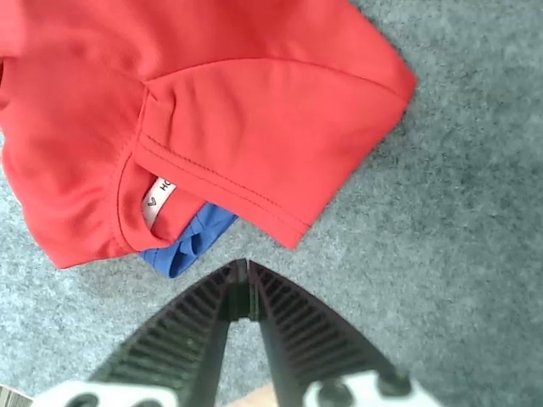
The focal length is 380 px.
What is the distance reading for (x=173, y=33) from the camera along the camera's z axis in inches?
5.99

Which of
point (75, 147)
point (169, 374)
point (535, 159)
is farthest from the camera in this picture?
point (535, 159)

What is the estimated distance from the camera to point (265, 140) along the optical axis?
0.20m

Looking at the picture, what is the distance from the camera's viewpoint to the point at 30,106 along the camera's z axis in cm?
15.6

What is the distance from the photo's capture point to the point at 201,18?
0.510 ft

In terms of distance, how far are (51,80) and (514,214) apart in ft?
0.77

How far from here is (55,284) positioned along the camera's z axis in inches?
9.52

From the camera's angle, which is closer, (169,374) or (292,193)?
(169,374)

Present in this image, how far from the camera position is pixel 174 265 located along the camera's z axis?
0.734ft

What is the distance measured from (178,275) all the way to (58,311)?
0.275 ft

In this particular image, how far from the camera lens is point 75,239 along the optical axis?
193 millimetres

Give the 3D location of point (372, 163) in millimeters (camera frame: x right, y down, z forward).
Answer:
(58, -23, 214)

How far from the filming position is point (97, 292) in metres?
0.24

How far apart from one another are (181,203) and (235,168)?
36mm

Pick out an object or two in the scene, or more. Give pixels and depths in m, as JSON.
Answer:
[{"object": "blue shirt", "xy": [187, 242], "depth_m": 0.217}]

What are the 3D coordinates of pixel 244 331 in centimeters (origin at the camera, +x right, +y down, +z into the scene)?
(-1.5, 7.7, 23.3)

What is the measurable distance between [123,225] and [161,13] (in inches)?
3.95
